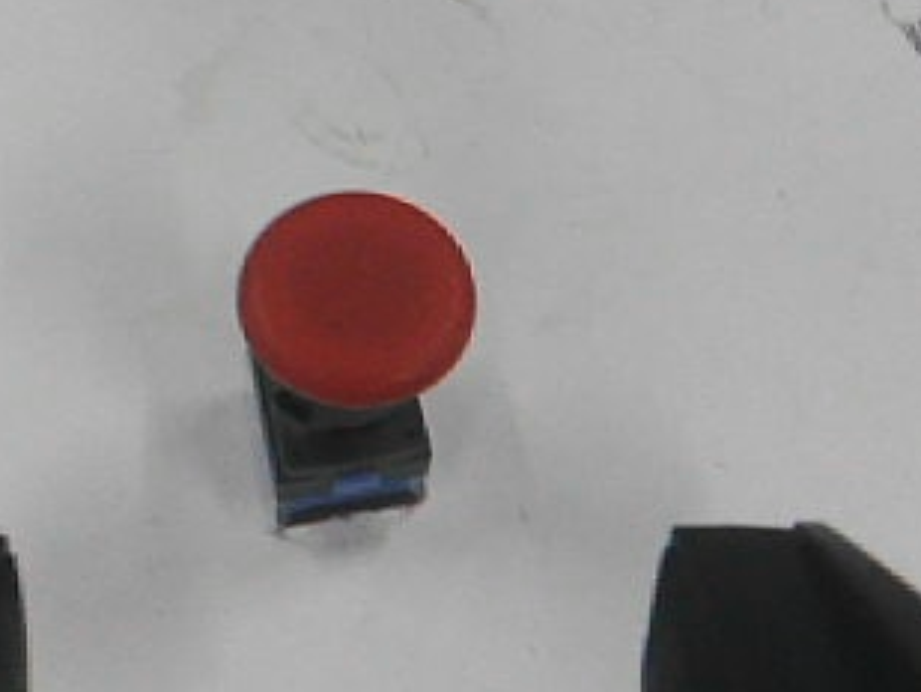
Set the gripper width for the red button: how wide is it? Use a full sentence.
The breadth of the red button is about 3.8 cm.
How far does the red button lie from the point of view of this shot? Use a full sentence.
The depth of the red button is 23.4 cm.
